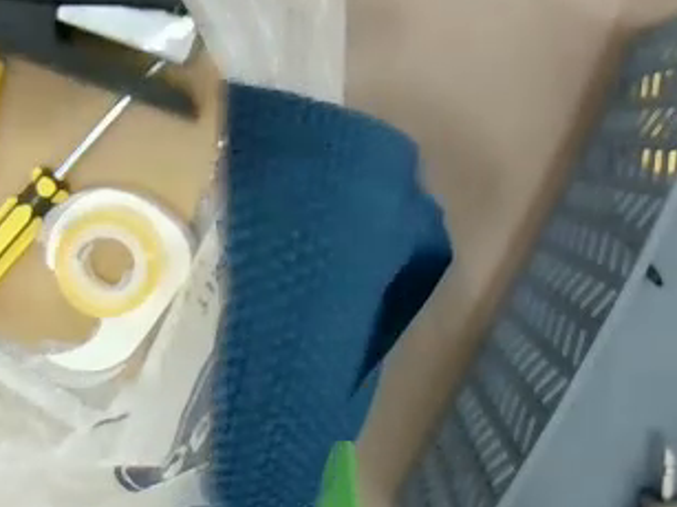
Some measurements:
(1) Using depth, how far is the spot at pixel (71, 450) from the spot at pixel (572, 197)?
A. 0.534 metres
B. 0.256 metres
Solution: B.
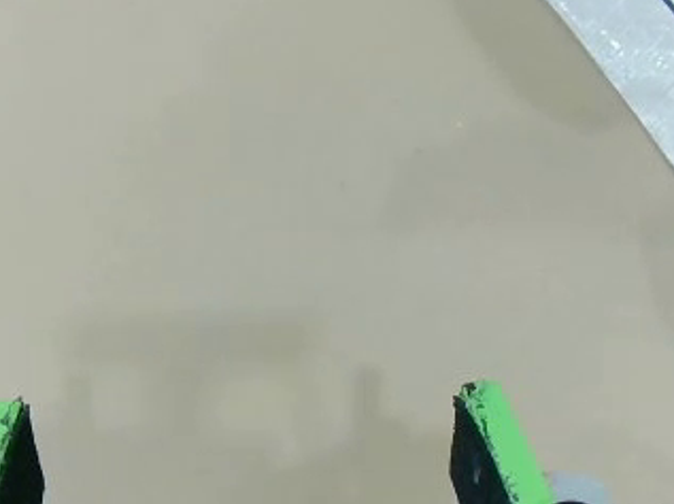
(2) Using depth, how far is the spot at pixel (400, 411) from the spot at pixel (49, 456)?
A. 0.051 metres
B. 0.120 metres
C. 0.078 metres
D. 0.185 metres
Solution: B.
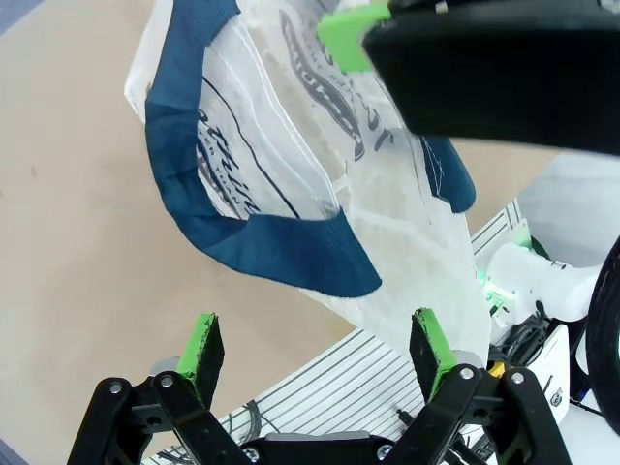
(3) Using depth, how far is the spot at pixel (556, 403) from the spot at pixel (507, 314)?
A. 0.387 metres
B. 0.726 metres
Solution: A.
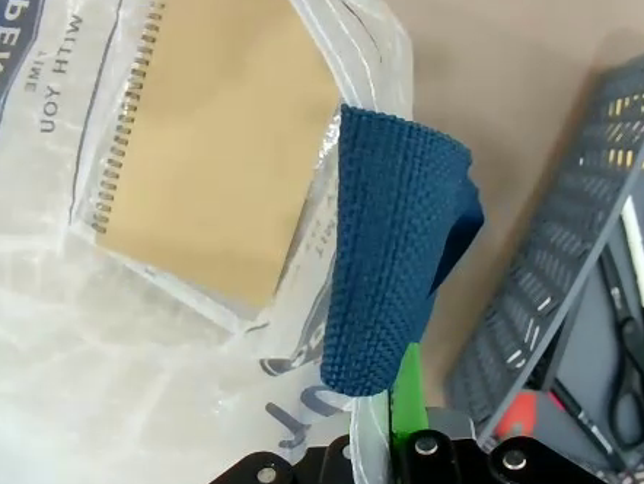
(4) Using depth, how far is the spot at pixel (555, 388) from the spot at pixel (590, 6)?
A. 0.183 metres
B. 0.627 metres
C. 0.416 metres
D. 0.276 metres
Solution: D.
